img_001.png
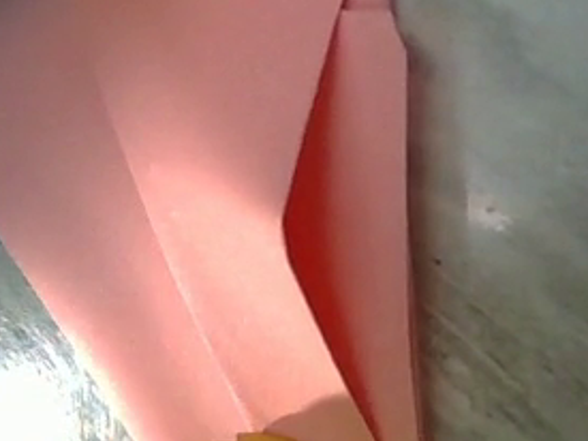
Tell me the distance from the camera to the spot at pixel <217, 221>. I'd estimate 87 millimetres.
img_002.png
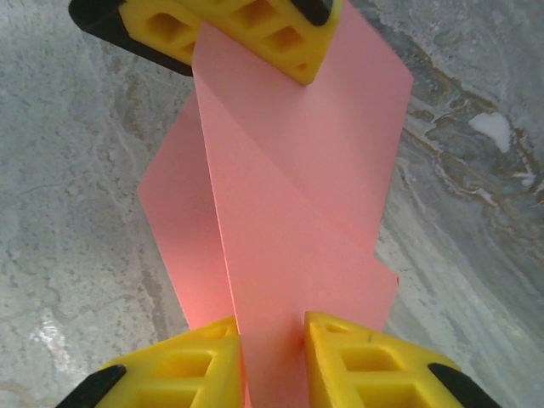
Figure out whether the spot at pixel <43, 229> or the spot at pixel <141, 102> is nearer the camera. The spot at pixel <43, 229> is the nearer one.
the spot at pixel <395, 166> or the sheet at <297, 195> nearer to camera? I'd say the sheet at <297, 195>.
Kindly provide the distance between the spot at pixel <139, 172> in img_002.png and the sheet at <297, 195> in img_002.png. The distance is about 70 millimetres.
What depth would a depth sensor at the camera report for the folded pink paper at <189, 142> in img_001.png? 87 millimetres.
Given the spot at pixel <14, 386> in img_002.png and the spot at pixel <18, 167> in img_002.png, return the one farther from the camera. Probably the spot at pixel <18, 167> in img_002.png.
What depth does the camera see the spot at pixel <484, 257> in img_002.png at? 134 millimetres or so.
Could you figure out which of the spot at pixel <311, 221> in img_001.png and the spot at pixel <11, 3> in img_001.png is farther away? The spot at pixel <11, 3> in img_001.png lies farther out.
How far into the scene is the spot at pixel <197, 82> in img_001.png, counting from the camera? Around 84 millimetres.
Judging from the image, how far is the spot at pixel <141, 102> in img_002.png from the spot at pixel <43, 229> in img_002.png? About 67 millimetres.
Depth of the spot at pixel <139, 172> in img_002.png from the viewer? That's 139 millimetres.
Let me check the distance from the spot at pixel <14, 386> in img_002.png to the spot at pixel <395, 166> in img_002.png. approx 164 millimetres
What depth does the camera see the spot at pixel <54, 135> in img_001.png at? 105 millimetres.
